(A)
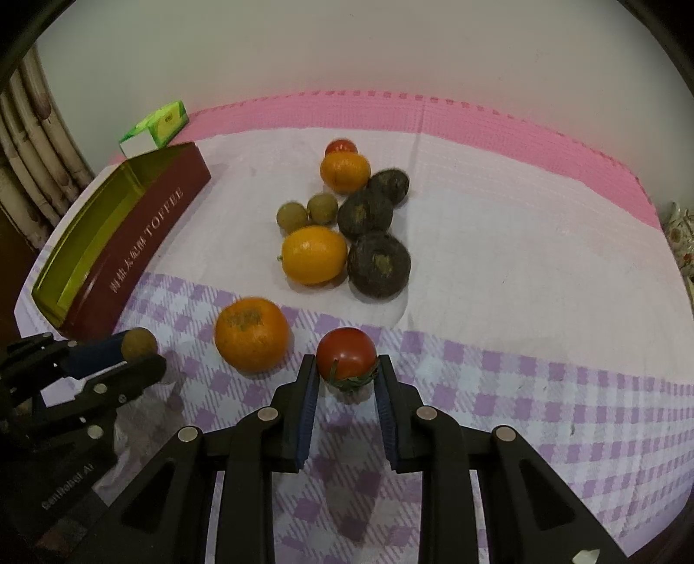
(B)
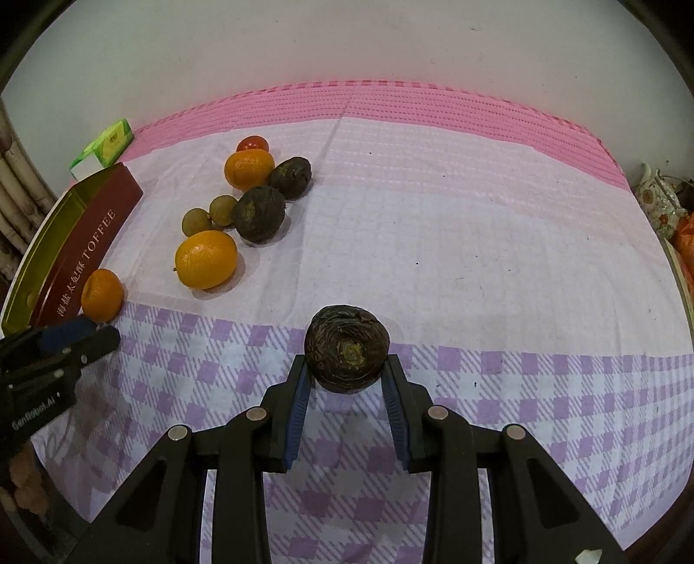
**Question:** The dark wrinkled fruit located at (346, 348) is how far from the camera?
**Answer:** 10.9 cm.

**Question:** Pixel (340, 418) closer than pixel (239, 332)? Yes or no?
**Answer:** yes

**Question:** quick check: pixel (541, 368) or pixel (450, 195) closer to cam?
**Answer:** Pixel (541, 368), by the look of it.

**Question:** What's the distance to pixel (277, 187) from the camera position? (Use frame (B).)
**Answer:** It's roughly 18.0 cm from the lens.

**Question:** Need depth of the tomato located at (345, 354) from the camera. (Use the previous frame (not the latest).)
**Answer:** Estimated at 10.9 cm.

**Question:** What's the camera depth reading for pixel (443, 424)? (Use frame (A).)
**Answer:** Its depth is about 7.1 cm.

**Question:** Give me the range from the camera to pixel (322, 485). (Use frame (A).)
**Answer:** Maybe 11.0 cm.

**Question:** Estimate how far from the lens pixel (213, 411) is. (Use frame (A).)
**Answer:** The depth is 13.4 cm.

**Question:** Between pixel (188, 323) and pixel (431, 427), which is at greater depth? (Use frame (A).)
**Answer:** Pixel (188, 323) is farther.

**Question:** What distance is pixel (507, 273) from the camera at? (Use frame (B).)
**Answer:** Approximately 14.8 cm.

